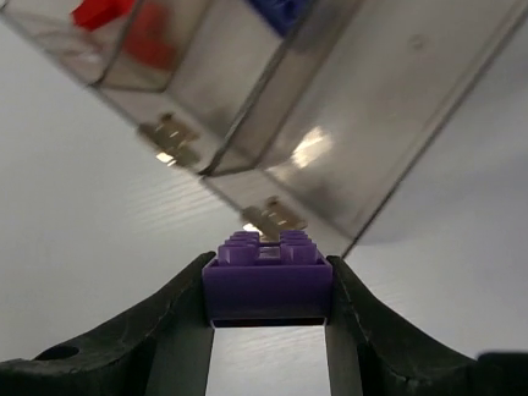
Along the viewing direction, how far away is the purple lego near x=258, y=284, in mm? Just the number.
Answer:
123
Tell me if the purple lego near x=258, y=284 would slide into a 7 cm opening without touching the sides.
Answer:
Yes.
